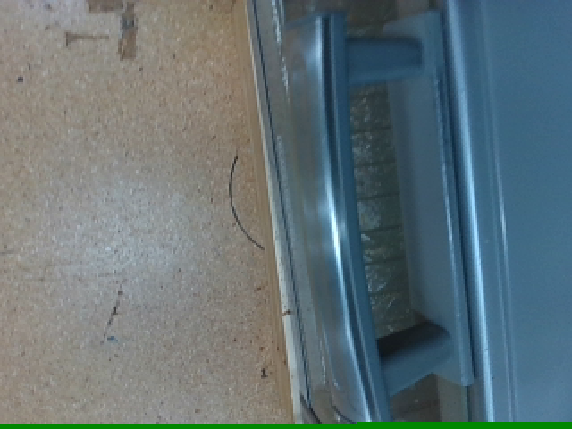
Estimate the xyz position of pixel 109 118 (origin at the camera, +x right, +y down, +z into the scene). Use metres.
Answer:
(-0.129, -0.065, 0.385)

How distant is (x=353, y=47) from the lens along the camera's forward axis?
0.533 ft

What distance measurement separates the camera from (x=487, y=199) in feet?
0.605

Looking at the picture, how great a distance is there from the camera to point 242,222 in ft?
1.364

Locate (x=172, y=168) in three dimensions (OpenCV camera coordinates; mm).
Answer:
(-89, -32, 399)

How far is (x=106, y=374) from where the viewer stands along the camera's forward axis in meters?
0.410

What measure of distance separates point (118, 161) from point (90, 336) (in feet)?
0.428

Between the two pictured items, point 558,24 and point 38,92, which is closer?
point 558,24

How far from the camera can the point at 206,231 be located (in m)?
0.411

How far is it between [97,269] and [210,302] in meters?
0.086

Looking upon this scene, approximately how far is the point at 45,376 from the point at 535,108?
0.374m

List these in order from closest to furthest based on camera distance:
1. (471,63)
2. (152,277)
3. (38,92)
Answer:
(471,63) < (38,92) < (152,277)

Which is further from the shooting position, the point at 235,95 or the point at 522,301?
the point at 235,95

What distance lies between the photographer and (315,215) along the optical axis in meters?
0.167

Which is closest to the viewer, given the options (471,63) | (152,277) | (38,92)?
(471,63)

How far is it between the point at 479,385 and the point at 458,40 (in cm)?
11.9

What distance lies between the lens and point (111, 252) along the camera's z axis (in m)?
0.398

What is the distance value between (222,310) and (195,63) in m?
0.185

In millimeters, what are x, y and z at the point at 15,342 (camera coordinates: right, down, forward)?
(-199, 93, 393)

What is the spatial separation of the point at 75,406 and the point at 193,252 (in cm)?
14.3

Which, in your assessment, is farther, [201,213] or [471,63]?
[201,213]

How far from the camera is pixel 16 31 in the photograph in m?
0.365

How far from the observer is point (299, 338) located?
0.356 m
